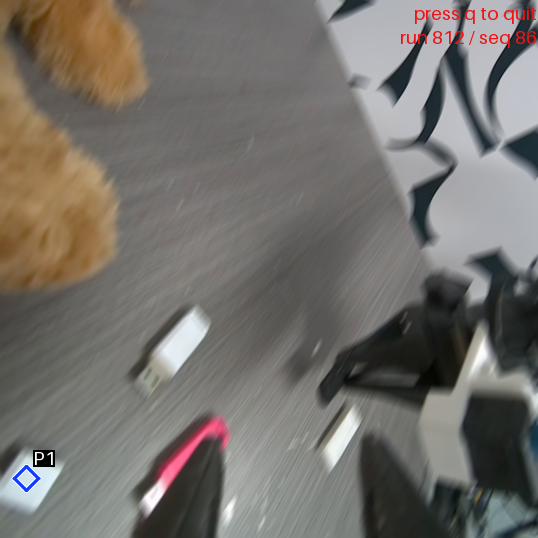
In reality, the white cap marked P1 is nineteen millimetres wide.
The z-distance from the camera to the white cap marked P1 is one hundred thirty-one millimetres.
